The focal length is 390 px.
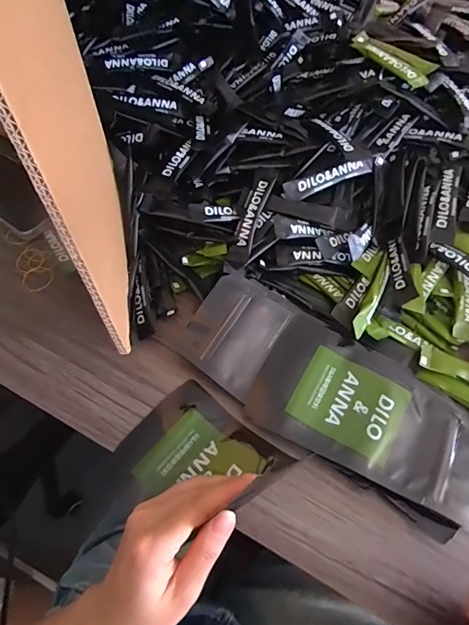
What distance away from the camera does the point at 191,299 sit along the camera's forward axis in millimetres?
443

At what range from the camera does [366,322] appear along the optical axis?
15.41 inches

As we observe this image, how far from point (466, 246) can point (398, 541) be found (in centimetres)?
30.0

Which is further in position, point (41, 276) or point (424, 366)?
point (41, 276)

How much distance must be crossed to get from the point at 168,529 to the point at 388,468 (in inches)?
7.66

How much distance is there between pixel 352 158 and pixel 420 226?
107 millimetres

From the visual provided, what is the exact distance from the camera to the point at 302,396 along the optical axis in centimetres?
36.5

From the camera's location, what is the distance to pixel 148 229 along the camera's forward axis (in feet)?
1.465

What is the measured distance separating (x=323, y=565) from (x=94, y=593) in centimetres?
17.4

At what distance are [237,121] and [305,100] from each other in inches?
3.75

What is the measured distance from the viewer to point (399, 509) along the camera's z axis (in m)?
0.328

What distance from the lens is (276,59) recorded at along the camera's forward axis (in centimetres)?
54.4

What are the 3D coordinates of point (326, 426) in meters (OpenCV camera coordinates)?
(0.082, 0.103, 0.352)

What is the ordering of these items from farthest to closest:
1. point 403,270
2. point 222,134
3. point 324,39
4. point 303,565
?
point 324,39
point 222,134
point 403,270
point 303,565

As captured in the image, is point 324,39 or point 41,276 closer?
point 41,276

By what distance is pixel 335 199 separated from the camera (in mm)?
450

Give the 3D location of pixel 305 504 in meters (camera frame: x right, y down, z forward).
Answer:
(0.060, 0.163, 0.332)

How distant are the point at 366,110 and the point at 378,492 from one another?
0.436 meters

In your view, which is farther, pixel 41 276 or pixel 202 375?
pixel 41 276

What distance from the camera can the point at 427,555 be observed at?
315 millimetres

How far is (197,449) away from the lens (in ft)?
1.161

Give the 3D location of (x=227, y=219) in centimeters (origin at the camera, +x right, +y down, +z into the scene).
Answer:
(-0.8, -10.4, 43.6)

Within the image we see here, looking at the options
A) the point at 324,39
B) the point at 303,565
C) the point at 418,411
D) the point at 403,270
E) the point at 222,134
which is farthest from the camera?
the point at 324,39
